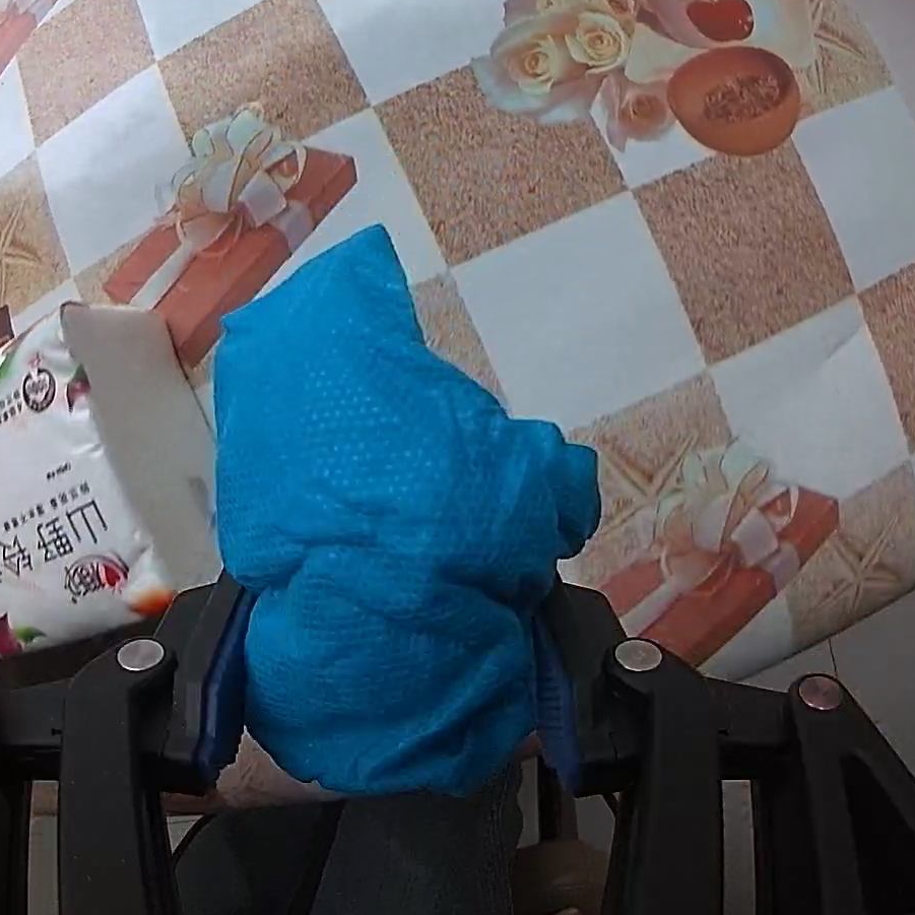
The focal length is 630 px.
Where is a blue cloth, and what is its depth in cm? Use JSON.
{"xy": [397, 521], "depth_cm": 6.8}
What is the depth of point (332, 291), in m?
0.084
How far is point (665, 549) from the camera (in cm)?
18.7
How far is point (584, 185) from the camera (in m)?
0.190
